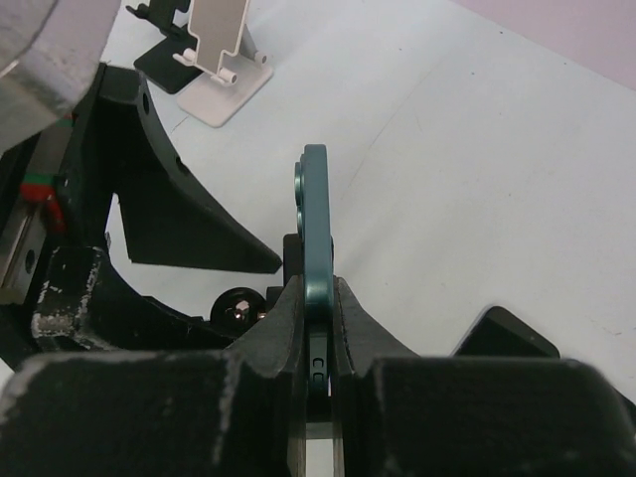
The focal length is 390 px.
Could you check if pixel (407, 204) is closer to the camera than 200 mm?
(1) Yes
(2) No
2

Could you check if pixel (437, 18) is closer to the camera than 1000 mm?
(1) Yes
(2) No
1

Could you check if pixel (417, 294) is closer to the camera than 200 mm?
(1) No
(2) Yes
1

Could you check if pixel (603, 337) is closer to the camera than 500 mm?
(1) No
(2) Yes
2

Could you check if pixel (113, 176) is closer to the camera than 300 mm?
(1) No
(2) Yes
2

